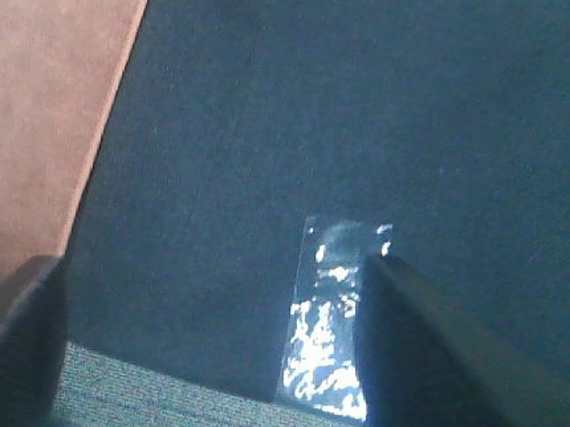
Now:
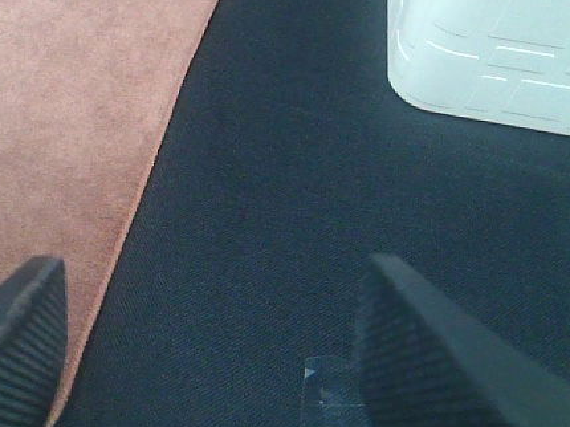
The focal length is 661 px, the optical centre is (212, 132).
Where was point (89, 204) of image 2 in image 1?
[76, 46]
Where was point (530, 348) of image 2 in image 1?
[546, 209]
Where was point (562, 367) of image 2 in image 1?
out of view
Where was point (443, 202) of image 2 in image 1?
[478, 42]
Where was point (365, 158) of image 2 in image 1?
out of view
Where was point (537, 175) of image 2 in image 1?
out of view
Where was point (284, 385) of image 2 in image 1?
[283, 246]
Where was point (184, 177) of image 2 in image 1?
[184, 12]
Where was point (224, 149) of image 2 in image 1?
out of view
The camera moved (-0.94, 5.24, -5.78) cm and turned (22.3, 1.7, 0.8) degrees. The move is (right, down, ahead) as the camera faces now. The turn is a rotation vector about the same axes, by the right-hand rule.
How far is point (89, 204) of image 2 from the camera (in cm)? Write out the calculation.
In image 1: (76, 46)
Lens distortion: small
With the camera's turn undone = (76, 46) rotated by (-22.3, -1.7, -0.8) degrees = (52, 310)
Parallax in y = 310 − 204 = 106 px
Pixels from centre = 310 − 132 = 178 px
Depth = (focal length × move down − pixels from centre × move ahead) / parallax = (661 × 5.24 − 178 × (-5.78)) / 106 = (3463.64 − (-1028.84)) / 106 = 4492.48 / 106 = 42.4 cm
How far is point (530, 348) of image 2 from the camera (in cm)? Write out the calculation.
In image 1: (546, 209)
Lens distortion: small
With the camera's turn undone = (546, 209) rotated by (-22.3, -1.7, -0.8) degrees = (567, 488)
Parallax in y = 488 − 348 = 140 px
Pixels from centre = 488 − 132 = 356 px
Depth = (focal length × move down − pixels from centre × move ahead) / parallax = (661 × 5.24 − 356 × (-5.78)) / 140 = (3463.64 − (-2057.68)) / 140 = 5521.32 / 140 = 39.4 cm
